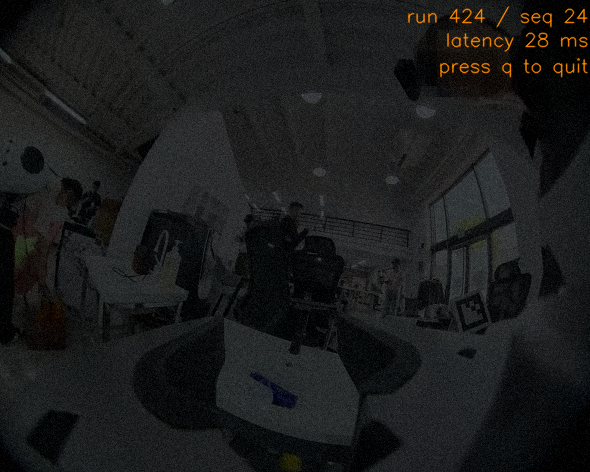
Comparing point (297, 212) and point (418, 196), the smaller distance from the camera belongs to point (297, 212).
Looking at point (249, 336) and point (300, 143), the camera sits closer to point (249, 336).
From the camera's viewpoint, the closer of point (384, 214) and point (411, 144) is point (411, 144).
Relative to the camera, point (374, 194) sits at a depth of 6.42 m.
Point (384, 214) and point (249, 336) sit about 7.21 m from each other.
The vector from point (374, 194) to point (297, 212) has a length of 5.82 m.
